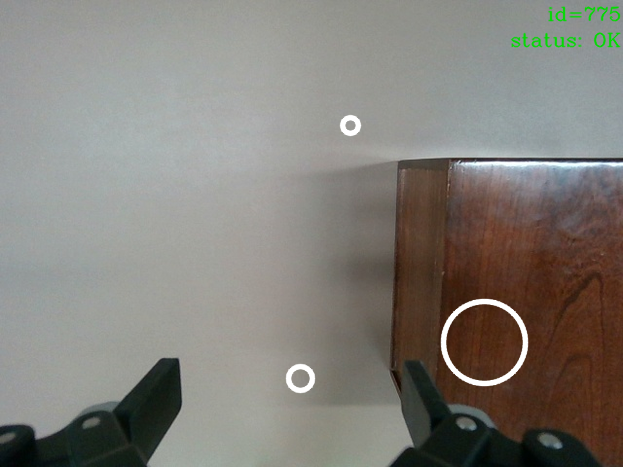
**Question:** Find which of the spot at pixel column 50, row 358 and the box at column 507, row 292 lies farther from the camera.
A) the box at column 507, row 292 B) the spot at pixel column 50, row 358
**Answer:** B)

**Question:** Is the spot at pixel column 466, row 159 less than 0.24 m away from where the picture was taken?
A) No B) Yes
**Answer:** A)

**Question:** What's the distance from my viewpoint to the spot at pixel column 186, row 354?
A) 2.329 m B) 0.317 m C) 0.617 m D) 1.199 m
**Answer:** C)

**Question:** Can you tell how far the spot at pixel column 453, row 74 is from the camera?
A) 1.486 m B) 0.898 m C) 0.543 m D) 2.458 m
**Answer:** C)

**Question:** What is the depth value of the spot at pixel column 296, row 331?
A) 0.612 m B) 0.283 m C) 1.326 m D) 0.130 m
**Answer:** A)

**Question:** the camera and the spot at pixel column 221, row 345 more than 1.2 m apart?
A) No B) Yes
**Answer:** A)

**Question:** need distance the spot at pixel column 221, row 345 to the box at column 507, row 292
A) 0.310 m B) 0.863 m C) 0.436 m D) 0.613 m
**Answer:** C)

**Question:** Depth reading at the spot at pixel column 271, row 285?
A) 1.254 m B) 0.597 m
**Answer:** B)

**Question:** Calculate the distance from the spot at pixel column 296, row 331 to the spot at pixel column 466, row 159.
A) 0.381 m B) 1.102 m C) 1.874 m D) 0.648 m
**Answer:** A)

